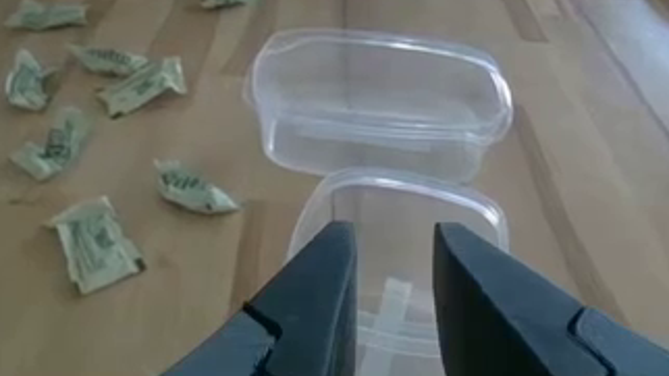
**Question:** Please give distance of the surface at (414, 142) from the surface at (640, 239).
(A) 1.2 inches
(B) 10.5 inches
(C) 2.5 inches
(D) 5.2 inches
**Answer:** D

**Question:** Find the distance between the surface at (252, 28) and the camera.
(A) 41.6 inches
(B) 20.3 inches
(C) 85.1 inches
(D) 9.9 inches
**Answer:** B

**Question:** Camera distance of the surface at (655, 302)?
(A) 12.8 inches
(B) 1.7 inches
(C) 3.3 inches
(D) 6.5 inches
**Answer:** A

**Question:** For this image, determine the depth of the surface at (397, 158).
(A) 7.2 inches
(B) 14.6 inches
**Answer:** B

**Question:** what is distance of the surface at (499, 323) to the camera
(A) 3.1 inches
(B) 4.6 inches
**Answer:** A

**Question:** Depth reading at the surface at (5, 36)?
(A) 12.5 inches
(B) 8.3 inches
(C) 19.0 inches
(D) 28.9 inches
**Answer:** C

**Question:** how far away is the surface at (640, 239) from the camera in this shot
(A) 14.1 inches
(B) 23.1 inches
(C) 37.7 inches
**Answer:** A

**Question:** What's the range from the camera to the surface at (414, 142)?
(A) 25.6 inches
(B) 13.9 inches
**Answer:** B

